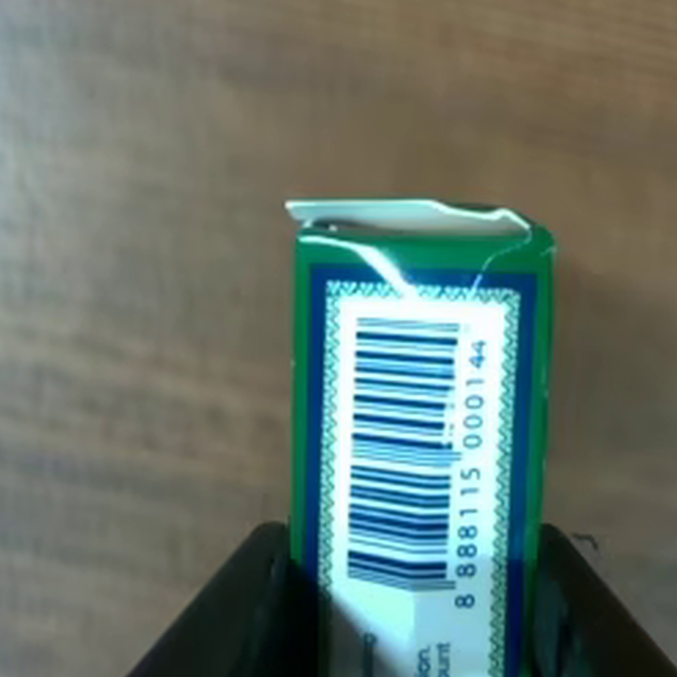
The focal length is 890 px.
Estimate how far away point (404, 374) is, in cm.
7.9
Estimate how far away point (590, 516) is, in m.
0.12
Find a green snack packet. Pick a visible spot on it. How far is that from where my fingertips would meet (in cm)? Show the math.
Where the fingertips would meet: pixel (406, 565), depth ≈ 9.5 cm
Green snack packet: pixel (420, 269), depth ≈ 7.9 cm
Forward = object depth − fingertip depth = 7.9 − 9.5 = -1.6 cm
Right of the fingertips ≈ 0.1 cm
Down from the fingertips ≈ -3.2 cm
Distance = √(forward² + right² + down²) = √((-1.6)² + 0.1² + (-3.2)²) = 3.6 cm
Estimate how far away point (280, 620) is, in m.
0.08
